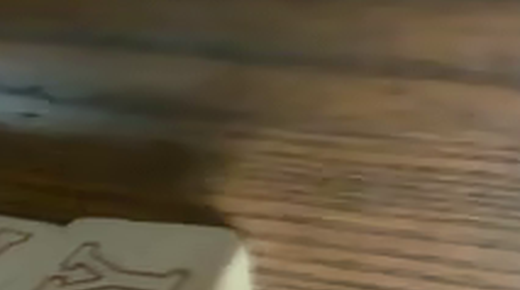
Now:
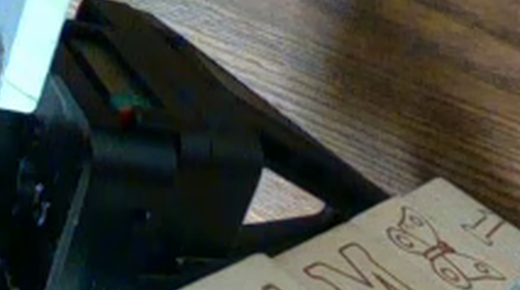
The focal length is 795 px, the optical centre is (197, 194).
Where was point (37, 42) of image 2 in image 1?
out of view
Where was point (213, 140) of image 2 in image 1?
moved
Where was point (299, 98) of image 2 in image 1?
out of view
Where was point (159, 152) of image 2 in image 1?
out of view
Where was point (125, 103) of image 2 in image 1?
out of view
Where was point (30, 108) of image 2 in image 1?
out of view
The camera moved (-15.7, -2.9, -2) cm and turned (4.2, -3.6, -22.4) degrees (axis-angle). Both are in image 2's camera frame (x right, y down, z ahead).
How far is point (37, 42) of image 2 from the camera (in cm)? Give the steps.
In image 1: out of view, so can't triangulate
Depth ~ 11.6 cm
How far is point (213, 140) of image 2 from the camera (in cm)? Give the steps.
In image 1: it moved, so can't triangulate
Depth ~ 11.5 cm
